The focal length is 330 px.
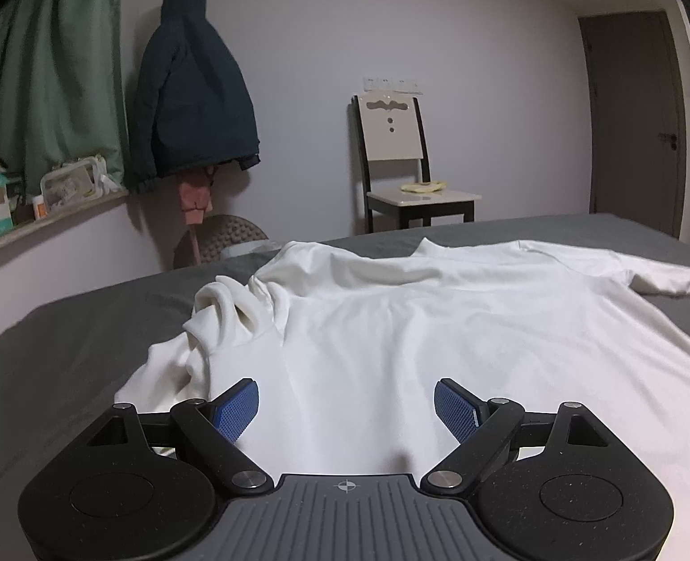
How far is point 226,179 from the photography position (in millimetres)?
1553

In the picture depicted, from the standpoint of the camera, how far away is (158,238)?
1.401 m

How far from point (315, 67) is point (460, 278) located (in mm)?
1587

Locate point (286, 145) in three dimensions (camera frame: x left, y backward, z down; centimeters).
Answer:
(29.5, -157.9, -68.6)

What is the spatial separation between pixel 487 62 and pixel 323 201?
1.408 metres

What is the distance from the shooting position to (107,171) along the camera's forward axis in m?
0.934

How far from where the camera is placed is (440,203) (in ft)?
4.292

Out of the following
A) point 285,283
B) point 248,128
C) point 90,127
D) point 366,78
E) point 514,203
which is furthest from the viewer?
point 514,203

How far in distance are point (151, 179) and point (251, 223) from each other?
0.663 meters

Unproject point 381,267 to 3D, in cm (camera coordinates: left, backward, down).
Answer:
(-4.1, -37.6, -1.5)

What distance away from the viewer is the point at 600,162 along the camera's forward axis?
2042 mm

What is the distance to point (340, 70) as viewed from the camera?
1501 millimetres

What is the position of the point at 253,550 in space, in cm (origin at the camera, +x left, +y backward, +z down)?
(1.5, -4.0, 4.4)

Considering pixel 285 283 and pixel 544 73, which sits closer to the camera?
pixel 285 283

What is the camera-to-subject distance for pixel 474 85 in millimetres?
1685

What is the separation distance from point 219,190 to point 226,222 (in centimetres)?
17.0

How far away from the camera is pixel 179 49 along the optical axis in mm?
907

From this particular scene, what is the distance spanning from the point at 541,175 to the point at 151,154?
2.335 metres

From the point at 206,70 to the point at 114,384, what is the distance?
122.9 centimetres

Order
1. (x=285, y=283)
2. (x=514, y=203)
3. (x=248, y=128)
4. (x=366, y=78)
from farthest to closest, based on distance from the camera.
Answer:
(x=514, y=203) → (x=366, y=78) → (x=248, y=128) → (x=285, y=283)

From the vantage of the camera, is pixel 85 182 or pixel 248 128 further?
pixel 248 128

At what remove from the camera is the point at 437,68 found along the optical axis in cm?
160.9

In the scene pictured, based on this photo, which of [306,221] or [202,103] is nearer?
[202,103]
